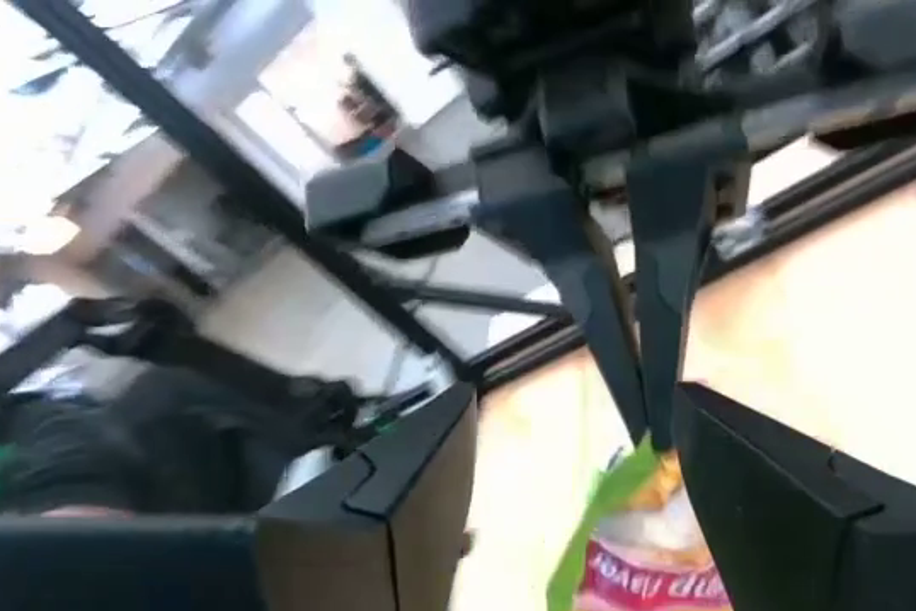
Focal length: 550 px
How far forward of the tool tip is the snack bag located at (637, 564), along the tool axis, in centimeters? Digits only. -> 1.4
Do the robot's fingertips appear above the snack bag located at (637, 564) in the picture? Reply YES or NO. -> YES
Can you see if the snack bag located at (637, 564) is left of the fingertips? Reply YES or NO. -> NO
